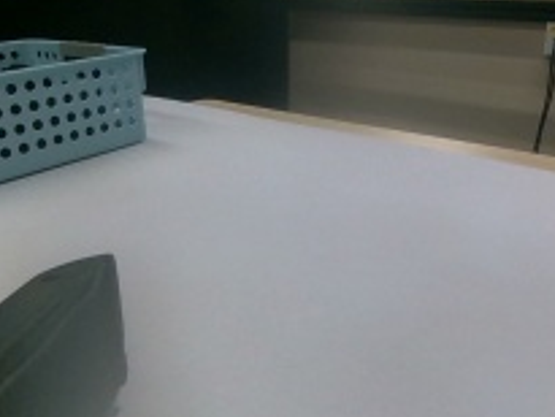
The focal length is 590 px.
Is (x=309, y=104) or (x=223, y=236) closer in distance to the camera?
(x=223, y=236)

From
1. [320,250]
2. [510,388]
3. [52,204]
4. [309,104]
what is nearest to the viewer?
[510,388]

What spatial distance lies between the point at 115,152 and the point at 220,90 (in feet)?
2.833

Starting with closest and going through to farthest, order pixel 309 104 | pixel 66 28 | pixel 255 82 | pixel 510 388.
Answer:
pixel 510 388
pixel 66 28
pixel 255 82
pixel 309 104

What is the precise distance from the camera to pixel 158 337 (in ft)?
0.901

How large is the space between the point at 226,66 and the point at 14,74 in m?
0.937

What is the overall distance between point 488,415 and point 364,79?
1617 mm

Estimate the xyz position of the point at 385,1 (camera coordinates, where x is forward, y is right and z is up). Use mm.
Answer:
(1624, 301, 567)

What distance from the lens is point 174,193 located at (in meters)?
0.442

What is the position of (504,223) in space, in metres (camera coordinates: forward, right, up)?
(0.362, 0.145, -0.009)

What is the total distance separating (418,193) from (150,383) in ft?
0.792

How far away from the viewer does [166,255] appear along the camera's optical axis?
0.351 meters

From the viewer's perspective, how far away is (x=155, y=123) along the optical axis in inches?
24.54

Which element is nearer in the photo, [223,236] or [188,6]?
[223,236]

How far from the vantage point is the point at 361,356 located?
0.249 meters

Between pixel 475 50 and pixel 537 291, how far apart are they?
1.362 meters

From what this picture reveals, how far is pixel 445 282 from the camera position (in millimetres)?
301

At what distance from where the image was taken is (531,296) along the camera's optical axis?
0.926ft

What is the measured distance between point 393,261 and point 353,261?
23mm

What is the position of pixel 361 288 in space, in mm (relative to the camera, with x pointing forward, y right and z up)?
(301, 44, -41)

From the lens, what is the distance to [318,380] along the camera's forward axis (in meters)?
0.237

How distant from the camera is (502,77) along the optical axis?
148.8 cm

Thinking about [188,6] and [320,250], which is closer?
[320,250]
